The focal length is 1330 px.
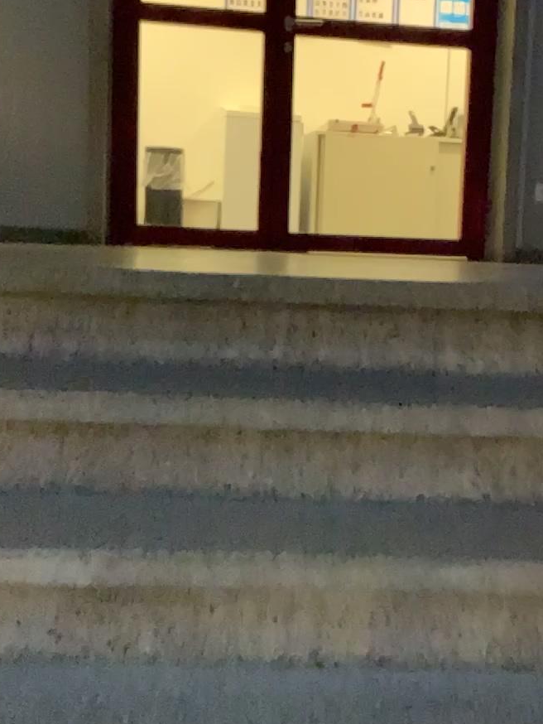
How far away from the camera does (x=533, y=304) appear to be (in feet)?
7.56

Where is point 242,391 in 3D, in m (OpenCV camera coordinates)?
(-0.05, 0.05, 2.05)

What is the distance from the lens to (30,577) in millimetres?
1737

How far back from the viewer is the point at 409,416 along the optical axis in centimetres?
204

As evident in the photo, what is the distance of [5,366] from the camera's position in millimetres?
2050

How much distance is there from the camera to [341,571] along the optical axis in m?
1.77

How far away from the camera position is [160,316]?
91.0 inches

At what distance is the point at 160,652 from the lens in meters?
1.78

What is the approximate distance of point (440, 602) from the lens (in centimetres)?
177

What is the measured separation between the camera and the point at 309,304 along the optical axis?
232 cm
